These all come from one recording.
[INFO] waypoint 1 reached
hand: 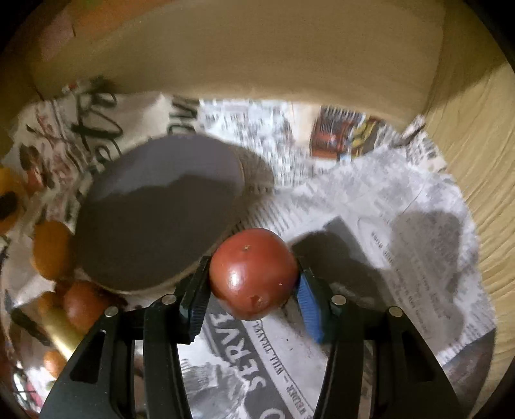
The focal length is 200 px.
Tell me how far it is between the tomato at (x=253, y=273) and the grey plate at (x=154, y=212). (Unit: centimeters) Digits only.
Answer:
13.4
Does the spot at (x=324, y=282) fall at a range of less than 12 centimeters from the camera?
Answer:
Yes.
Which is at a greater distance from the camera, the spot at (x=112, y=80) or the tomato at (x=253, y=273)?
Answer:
spot at (x=112, y=80)
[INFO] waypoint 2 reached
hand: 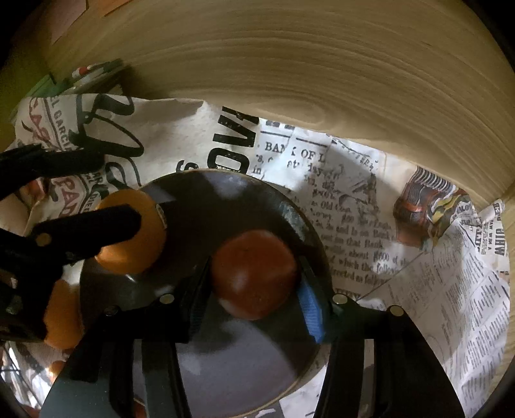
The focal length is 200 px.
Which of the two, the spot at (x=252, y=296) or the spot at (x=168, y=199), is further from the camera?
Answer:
spot at (x=168, y=199)
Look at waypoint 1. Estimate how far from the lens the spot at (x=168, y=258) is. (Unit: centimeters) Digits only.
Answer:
14.6
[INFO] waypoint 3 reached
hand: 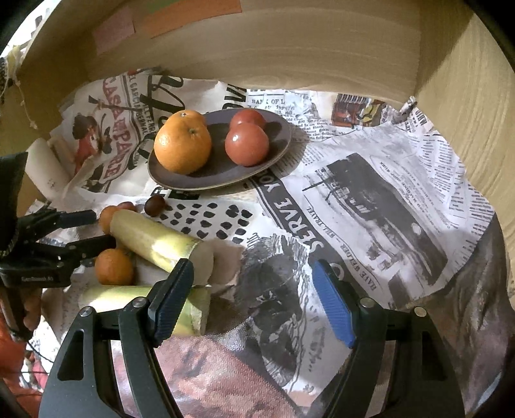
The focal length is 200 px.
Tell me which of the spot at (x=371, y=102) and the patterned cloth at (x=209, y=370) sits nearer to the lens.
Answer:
patterned cloth at (x=209, y=370)
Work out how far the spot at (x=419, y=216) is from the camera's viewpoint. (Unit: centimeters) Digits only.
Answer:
15.4
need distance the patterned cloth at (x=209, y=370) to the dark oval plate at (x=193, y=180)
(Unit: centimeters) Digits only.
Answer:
18.6
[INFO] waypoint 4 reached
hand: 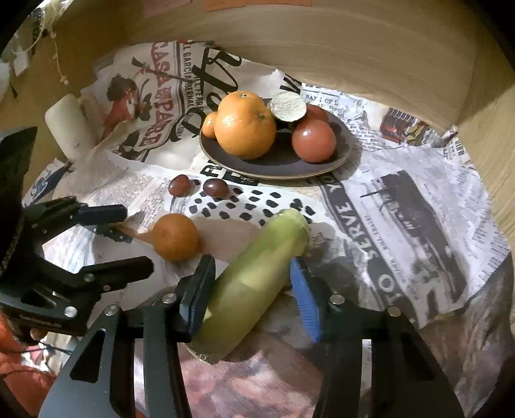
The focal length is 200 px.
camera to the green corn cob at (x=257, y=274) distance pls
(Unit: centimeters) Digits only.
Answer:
11.0
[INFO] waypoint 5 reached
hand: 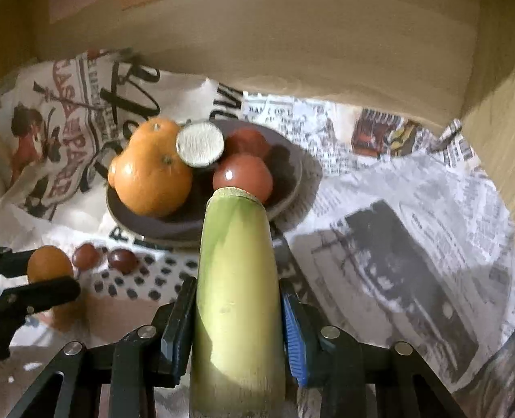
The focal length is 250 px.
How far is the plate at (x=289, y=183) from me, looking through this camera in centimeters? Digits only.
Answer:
22.0
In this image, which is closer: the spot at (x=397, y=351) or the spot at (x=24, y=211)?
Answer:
spot at (x=397, y=351)
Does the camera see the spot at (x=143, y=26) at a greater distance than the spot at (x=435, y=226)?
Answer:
Yes.
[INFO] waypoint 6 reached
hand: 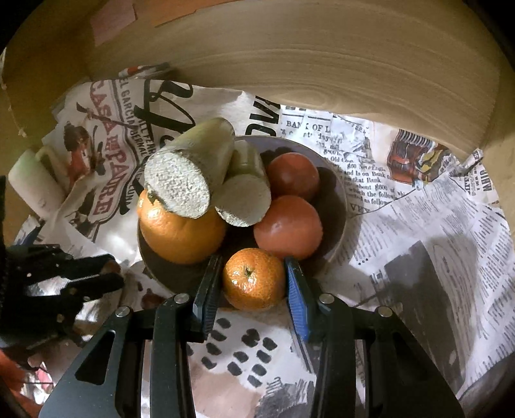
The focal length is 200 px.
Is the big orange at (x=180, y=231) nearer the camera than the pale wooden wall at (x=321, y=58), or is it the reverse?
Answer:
big orange
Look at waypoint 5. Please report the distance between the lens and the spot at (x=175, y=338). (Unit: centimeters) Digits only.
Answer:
7.0
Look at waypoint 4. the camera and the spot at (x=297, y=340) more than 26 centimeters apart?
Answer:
No.
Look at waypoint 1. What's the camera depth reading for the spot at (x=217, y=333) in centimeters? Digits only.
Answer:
12.2
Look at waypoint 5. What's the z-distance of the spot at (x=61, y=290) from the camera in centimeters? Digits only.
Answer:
11.2
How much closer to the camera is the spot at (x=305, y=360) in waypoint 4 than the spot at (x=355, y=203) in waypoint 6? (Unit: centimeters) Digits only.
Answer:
8.5
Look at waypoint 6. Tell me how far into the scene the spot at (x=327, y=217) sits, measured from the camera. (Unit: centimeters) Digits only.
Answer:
15.5
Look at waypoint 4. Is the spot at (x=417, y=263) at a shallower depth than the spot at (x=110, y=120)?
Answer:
Yes.
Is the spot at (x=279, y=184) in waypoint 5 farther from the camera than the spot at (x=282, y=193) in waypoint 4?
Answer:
Yes.
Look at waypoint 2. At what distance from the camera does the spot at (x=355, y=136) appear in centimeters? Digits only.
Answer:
16.3
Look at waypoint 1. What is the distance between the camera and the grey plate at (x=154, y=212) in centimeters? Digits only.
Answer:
17.8
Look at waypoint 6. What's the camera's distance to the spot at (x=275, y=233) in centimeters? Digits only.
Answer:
12.1
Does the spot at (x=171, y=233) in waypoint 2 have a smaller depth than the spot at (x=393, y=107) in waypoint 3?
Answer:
Yes.
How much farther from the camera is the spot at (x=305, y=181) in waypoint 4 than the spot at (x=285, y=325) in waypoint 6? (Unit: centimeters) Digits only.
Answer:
7.6
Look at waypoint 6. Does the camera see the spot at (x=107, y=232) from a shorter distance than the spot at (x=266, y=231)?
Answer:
No.
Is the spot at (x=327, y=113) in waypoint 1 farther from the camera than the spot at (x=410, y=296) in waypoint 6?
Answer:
Yes.
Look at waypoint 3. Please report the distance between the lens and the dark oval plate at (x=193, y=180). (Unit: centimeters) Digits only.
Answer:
21.6
